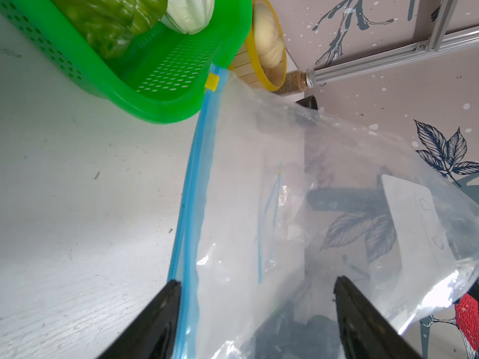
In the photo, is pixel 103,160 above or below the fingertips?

above

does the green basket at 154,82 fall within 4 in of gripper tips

no

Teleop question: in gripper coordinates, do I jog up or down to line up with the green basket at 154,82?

up

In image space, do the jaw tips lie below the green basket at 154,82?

yes

